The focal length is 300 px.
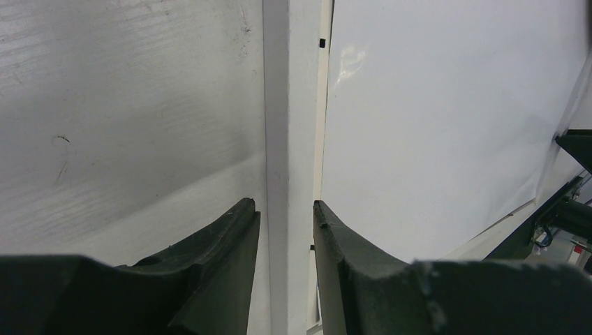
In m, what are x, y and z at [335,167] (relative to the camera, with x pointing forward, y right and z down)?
(0.213, 0.029, -0.003)

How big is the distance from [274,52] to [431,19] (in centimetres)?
13.1

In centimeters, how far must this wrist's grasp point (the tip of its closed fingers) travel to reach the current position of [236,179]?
4.4

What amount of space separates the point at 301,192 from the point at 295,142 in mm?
34

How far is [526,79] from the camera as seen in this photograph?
1.063 feet

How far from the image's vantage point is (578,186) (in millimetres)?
624

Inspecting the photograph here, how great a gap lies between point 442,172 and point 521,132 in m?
0.156

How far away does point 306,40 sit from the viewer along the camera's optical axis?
6.00 inches

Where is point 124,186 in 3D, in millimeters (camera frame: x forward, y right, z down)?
(147, -83, 7)

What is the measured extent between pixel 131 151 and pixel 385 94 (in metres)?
0.165

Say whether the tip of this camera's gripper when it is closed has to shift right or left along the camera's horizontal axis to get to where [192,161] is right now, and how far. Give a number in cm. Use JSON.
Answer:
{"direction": "left", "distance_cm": 4.9}

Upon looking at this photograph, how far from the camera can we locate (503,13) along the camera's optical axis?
0.258 metres

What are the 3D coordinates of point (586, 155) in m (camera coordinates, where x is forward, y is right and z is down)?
(0.382, 0.373, -0.020)

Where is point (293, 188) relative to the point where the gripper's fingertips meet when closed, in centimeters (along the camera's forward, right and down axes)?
(3.2, 0.5, -0.7)

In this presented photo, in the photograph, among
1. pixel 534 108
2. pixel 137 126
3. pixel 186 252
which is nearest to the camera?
pixel 186 252

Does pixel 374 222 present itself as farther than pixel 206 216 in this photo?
Yes

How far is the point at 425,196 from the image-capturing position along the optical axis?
0.294m

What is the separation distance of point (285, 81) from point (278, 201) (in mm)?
73

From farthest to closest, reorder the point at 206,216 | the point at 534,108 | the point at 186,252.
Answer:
the point at 534,108 → the point at 206,216 → the point at 186,252

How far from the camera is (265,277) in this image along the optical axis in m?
0.223

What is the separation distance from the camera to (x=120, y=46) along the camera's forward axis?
0.125 m

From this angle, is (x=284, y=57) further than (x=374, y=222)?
No

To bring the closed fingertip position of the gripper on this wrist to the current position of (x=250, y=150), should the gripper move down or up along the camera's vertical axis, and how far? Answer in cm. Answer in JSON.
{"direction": "up", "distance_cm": 2.9}

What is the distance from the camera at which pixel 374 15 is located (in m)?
0.182

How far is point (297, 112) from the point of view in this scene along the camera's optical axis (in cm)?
16.4

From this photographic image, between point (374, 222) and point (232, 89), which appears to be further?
point (374, 222)

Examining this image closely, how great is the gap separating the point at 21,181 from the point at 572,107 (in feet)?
2.029
